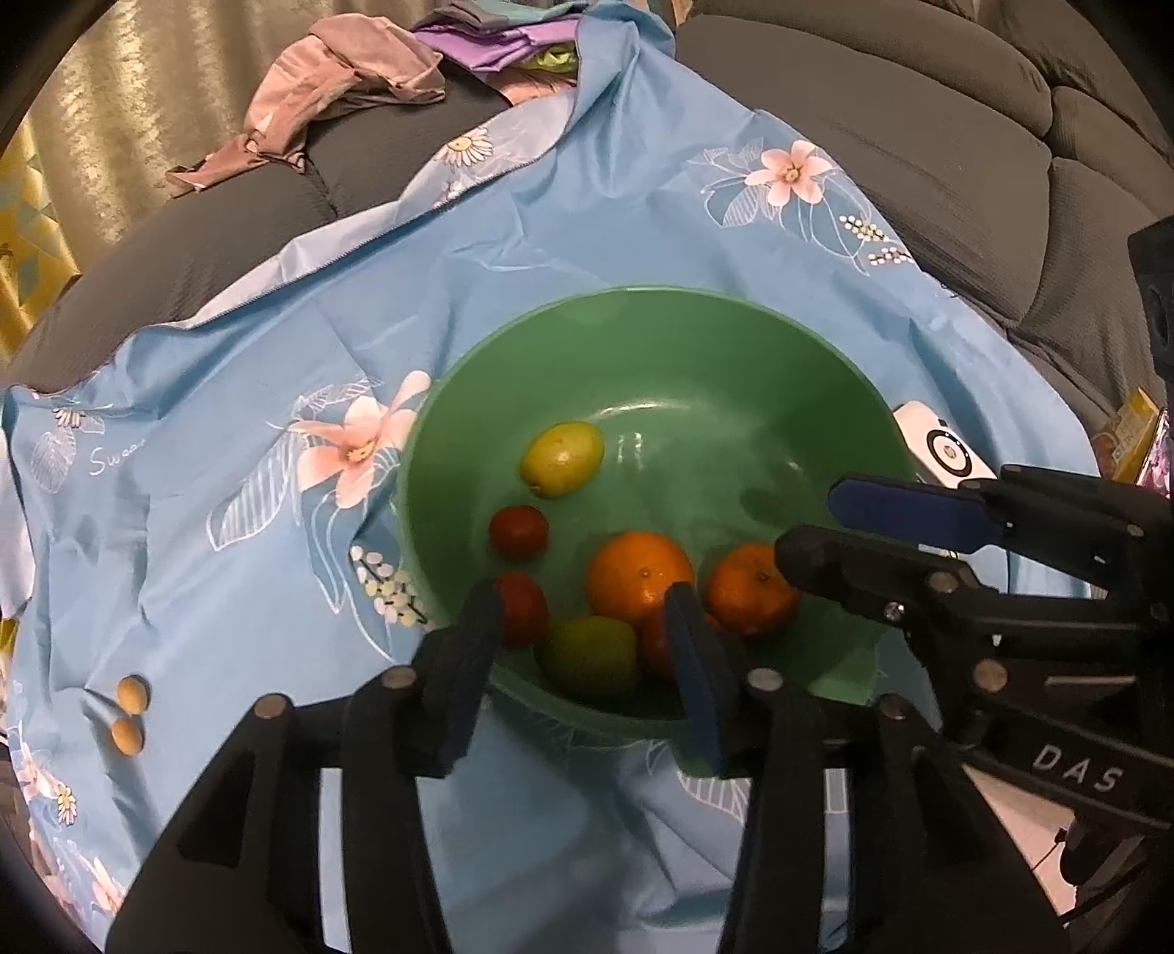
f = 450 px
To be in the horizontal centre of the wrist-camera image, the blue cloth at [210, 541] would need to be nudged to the right.
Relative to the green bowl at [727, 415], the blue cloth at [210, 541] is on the left in the image.
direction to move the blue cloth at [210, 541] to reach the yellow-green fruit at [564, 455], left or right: right
